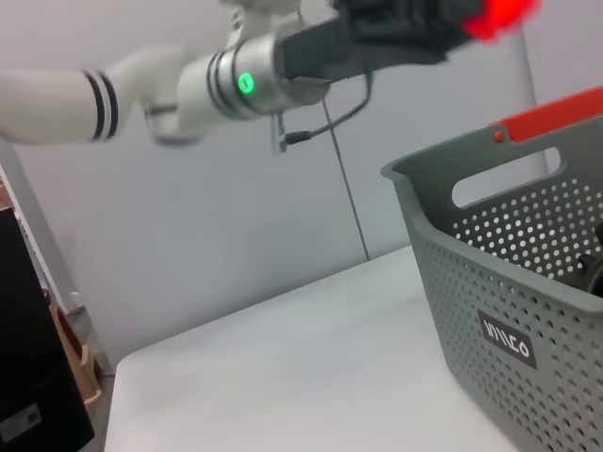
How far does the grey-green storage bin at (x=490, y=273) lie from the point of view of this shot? roughly 0.326 metres
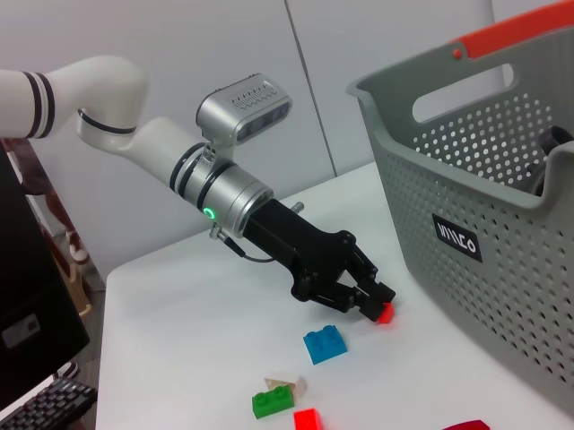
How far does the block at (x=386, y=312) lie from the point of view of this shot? roughly 0.494 metres
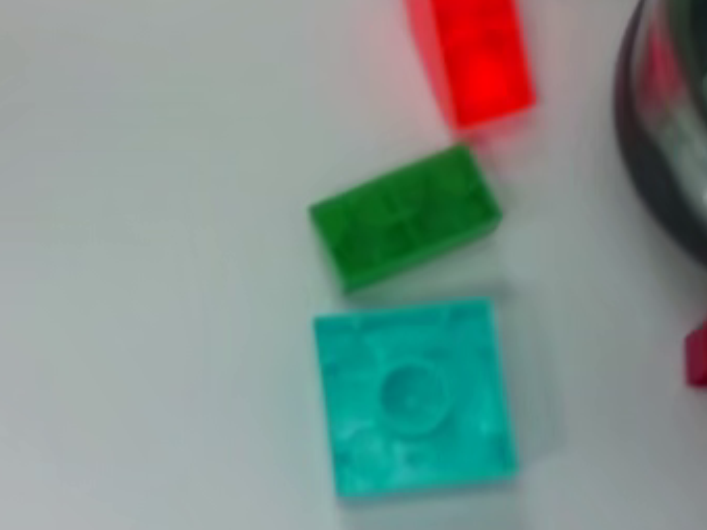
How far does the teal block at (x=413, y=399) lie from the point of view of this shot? roughly 0.224 metres
